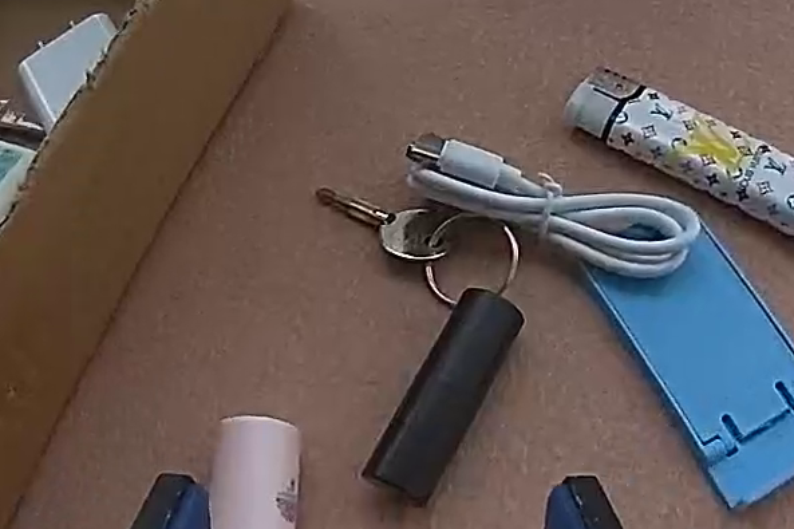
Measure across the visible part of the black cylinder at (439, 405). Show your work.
Physical span: about 5.1 cm
Endpoints: (393, 489), (500, 297)
Apparent span = sqrt((500 - 393)^2 + (489 - 297)^2) = 220 px
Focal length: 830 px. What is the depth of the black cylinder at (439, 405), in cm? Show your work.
Distance from the camera = focal length * physical span / apparent span = 830 * 5.1 / 220 = 19.2 cm
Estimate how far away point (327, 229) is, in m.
0.23
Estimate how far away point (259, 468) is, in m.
0.18
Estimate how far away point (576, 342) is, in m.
0.20
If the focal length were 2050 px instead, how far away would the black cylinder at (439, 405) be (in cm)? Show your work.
Distance from the camera = focal length * physical span / apparent span = 2050 * 5.1 / 220 = 47.5 cm
